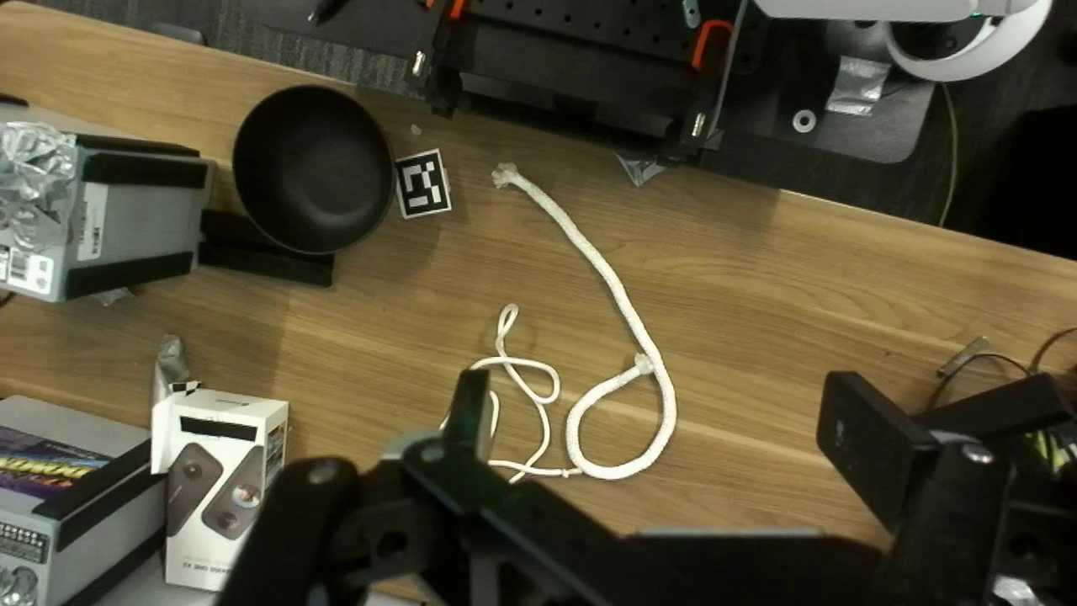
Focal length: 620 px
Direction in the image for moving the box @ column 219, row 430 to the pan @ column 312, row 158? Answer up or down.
up
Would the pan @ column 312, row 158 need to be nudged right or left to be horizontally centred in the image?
right
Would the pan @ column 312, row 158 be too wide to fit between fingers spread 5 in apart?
yes
